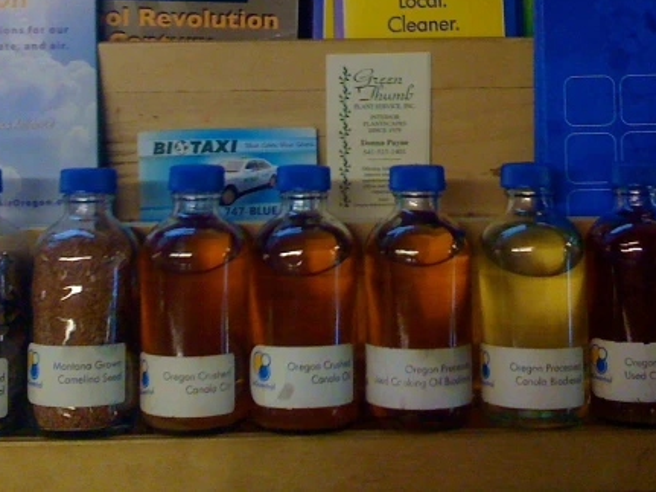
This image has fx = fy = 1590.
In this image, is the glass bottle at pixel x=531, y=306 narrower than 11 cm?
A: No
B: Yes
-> B
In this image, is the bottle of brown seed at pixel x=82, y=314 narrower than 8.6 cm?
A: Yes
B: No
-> A
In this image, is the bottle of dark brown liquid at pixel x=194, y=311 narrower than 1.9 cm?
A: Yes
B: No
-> B
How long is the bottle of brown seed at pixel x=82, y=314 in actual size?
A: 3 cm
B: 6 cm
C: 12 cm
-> C
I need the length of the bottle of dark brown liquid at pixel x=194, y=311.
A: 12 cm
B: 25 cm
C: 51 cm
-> A
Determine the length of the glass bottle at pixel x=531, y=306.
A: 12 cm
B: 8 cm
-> A
